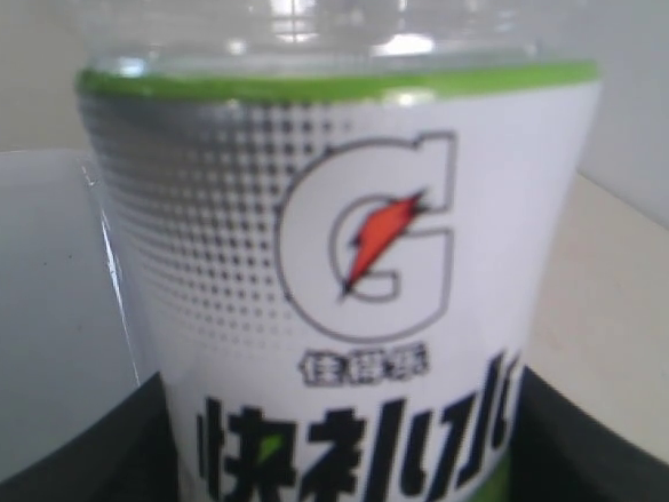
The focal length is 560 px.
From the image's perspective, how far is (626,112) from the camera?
14.20 inches

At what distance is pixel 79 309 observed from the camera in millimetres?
234

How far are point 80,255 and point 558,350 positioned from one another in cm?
22.4

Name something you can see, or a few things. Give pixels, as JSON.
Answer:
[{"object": "label", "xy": [363, 299]}]

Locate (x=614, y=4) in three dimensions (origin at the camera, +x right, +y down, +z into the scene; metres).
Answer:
(0.172, -0.152, 0.344)

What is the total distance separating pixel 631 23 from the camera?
0.34m

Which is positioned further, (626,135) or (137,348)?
(626,135)

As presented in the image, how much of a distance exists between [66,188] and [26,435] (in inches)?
5.86

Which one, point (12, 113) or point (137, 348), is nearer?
point (137, 348)

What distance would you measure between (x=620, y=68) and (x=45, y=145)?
13.87 inches

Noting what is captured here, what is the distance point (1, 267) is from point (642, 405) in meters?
0.28

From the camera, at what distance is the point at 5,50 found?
406 mm

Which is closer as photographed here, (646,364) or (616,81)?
(646,364)

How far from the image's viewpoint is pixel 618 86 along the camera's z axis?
1.180ft

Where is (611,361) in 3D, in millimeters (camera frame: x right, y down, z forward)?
(128, 51, 264)

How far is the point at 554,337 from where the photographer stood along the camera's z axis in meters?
0.27

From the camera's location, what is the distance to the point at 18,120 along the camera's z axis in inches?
13.53

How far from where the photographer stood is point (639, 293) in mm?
310
